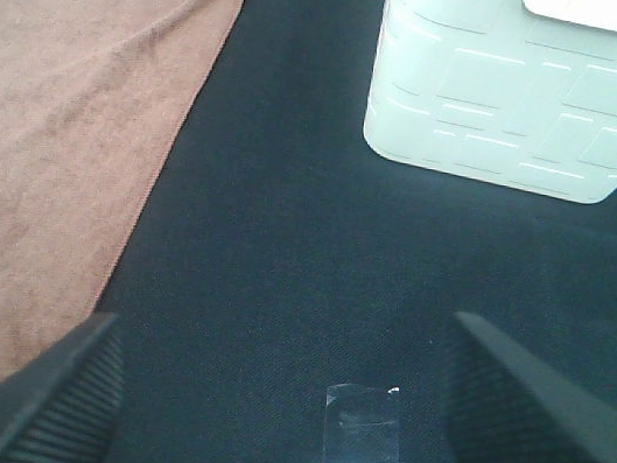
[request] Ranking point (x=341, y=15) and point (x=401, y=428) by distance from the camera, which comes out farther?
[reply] point (x=341, y=15)
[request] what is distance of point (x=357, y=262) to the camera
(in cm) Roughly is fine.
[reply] 43 centimetres
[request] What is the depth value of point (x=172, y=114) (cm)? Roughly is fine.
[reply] 50 centimetres
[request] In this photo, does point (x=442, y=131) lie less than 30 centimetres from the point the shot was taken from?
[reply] nope
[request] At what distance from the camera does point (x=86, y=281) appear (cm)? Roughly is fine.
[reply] 39 centimetres
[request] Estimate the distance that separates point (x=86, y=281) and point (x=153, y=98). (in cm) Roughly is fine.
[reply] 19 centimetres
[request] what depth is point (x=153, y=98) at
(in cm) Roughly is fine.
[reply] 50 centimetres
